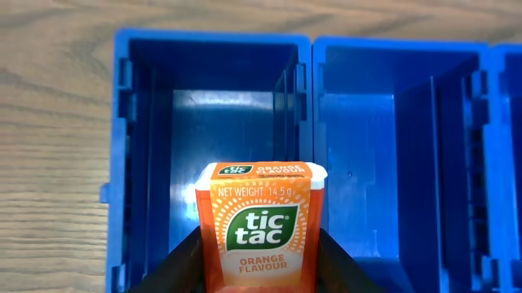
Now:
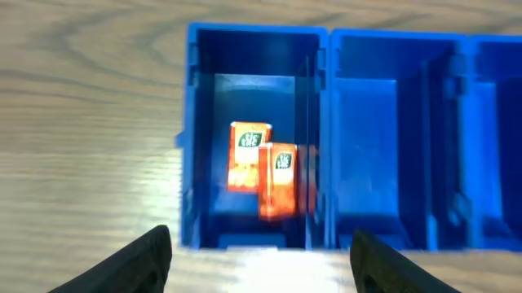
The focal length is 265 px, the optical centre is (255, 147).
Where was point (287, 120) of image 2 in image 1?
[264, 146]
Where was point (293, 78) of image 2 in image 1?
[270, 94]
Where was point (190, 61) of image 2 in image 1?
[121, 83]
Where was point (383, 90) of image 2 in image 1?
[379, 108]
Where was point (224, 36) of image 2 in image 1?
[170, 46]
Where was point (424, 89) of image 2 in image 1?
[432, 111]
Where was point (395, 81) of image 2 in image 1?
[394, 97]
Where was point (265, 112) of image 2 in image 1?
[236, 137]
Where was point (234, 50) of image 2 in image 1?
[189, 64]
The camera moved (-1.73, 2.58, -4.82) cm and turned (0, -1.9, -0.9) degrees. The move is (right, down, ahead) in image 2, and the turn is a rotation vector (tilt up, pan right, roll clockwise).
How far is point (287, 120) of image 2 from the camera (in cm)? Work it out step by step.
In image 1: (264, 146)
Lens distortion: small
Corrected for the turn = (264, 146) rotated by (0, 1.9, 0.9) degrees = (273, 146)
Shift in y = 146 - 120 = 26 px
Pixels from centre = 146 - 147 = -1 px
Depth = (focal length · move down - pixels from centre · move ahead) / shift = (265 · 2.58 - (-1) · (-4.82)) / 26 = (683.7 - 4.82) / 26 = 678.88 / 26 = 26.1 cm
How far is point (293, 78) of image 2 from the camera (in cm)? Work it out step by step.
In image 1: (270, 94)
Lens distortion: small
Corrected for the turn = (270, 94) rotated by (0, 1.9, 0.9) degrees = (280, 94)
Shift in y = 94 - 78 = 16 px
Pixels from centre = 94 - 147 = -53 px
Depth = (focal length · move down - pixels from centre · move ahead) / shift = (265 · 2.58 - (-53) · (-4.82)) / 16 = (683.7 - 255.46) / 16 = 428.24 / 16 = 26.8 cm
